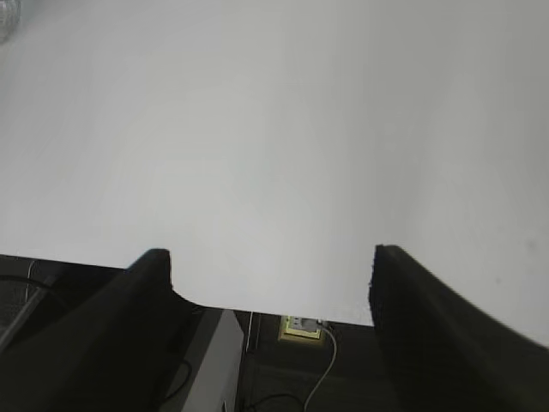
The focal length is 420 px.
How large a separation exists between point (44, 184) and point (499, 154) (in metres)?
0.375

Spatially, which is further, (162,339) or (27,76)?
(27,76)

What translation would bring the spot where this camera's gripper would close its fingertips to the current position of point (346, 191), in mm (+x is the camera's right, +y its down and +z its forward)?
(59, -24, 227)

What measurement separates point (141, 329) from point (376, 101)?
28.6cm

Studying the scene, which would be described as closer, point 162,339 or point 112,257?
point 162,339

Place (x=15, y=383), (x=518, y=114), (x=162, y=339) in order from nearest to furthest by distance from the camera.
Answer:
(x=15, y=383)
(x=162, y=339)
(x=518, y=114)

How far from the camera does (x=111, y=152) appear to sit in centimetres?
35.4

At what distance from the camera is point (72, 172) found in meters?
0.356

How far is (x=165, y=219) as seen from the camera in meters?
0.357

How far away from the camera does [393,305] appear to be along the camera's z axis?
10.3cm

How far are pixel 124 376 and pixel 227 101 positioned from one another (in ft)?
0.921

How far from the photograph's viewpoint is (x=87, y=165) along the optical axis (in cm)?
35.5

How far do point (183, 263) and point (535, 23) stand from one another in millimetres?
341

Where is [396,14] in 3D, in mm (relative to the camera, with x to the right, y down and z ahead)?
(94, -137, 332)

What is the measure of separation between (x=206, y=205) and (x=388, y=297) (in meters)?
0.264

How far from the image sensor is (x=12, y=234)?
14.30 inches

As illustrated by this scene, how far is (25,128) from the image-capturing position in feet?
1.161

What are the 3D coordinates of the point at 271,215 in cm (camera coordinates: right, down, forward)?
(-0.4, 2.1, 35.3)

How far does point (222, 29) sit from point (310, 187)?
0.146 metres

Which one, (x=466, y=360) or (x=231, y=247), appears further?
(x=231, y=247)

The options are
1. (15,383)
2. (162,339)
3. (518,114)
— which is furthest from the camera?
(518,114)

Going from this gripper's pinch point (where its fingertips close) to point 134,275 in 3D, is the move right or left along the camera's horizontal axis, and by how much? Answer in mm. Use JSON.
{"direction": "left", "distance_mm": 32}

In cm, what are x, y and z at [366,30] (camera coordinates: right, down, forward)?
(7.1, -12.6, 33.4)

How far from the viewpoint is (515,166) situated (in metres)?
0.339

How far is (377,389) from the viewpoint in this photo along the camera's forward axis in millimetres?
1099

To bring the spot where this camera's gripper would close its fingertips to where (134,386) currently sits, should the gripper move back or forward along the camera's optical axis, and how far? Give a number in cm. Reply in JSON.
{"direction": "back", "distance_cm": 2.8}

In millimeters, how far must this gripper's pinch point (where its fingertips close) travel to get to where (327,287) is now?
246
